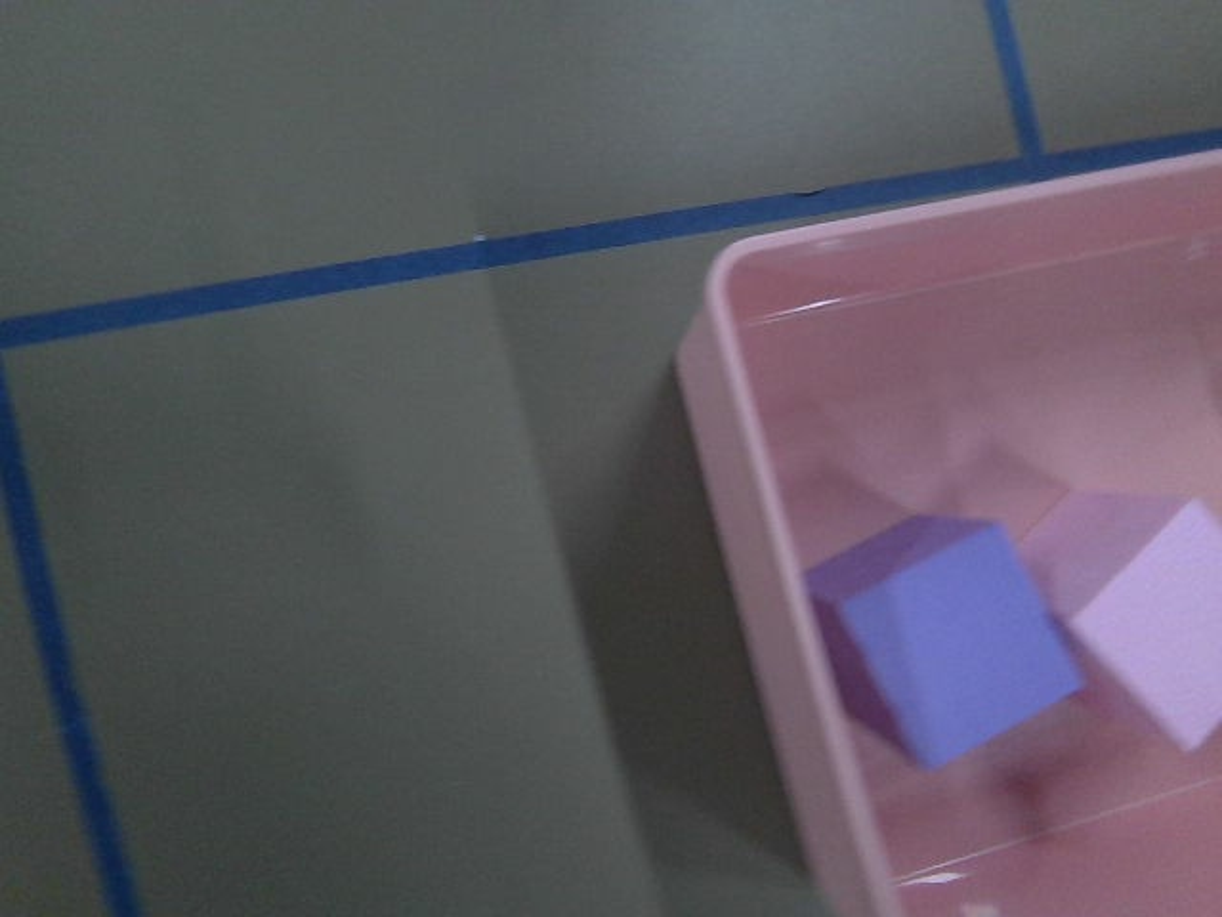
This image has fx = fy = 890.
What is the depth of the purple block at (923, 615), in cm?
30.1
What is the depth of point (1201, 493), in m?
0.344
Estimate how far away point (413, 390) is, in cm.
32.9
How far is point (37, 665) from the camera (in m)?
0.321
